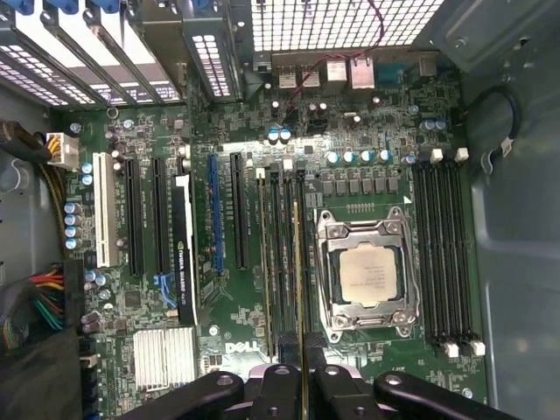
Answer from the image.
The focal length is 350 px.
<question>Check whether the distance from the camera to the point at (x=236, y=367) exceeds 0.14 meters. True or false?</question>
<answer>true</answer>
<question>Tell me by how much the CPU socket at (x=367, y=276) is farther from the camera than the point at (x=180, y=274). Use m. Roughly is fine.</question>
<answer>approx. 0.07 meters</answer>
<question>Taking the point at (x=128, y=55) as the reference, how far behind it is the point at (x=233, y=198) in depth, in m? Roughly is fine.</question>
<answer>approx. 0.07 meters</answer>
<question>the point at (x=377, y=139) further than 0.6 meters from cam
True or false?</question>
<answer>false</answer>
